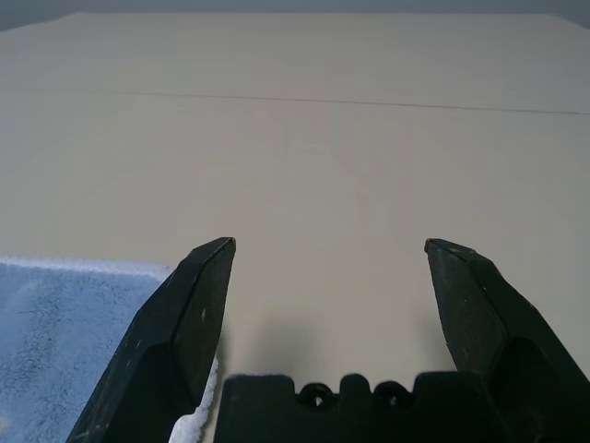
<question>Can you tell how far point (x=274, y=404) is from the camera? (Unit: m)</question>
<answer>0.061 metres.</answer>
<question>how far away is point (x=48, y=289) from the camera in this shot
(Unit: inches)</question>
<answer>7.0 inches.</answer>
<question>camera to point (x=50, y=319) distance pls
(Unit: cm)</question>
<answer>16.5 centimetres.</answer>
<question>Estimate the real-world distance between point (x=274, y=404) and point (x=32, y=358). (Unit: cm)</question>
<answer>14.2 centimetres.</answer>
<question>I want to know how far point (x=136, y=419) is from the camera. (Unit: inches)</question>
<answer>2.8 inches.</answer>
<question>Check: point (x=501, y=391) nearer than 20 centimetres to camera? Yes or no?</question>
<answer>Yes.</answer>
